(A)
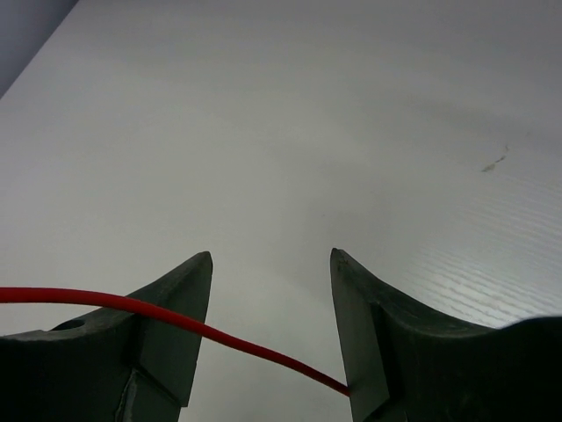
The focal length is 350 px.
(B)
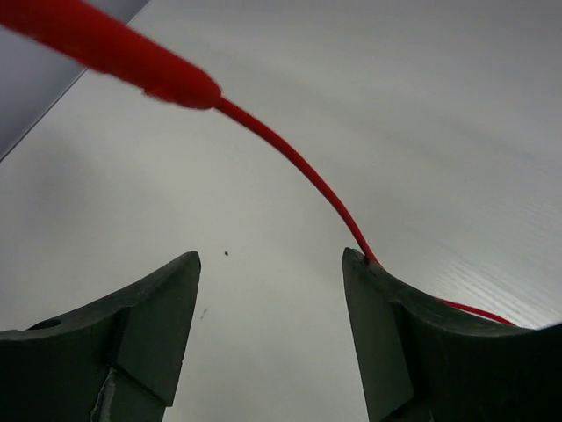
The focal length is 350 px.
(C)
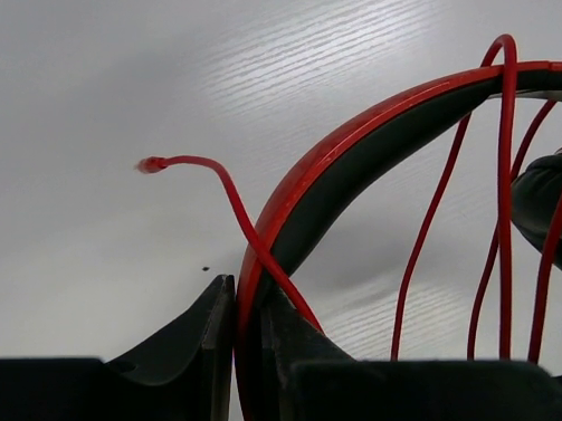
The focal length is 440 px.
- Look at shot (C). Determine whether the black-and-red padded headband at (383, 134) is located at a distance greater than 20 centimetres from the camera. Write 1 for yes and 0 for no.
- 0
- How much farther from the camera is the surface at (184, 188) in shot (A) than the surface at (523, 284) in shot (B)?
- 7.8 centimetres
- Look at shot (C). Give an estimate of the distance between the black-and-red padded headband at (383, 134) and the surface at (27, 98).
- 27.4 centimetres
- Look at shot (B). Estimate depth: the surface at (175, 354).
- 11.5 centimetres
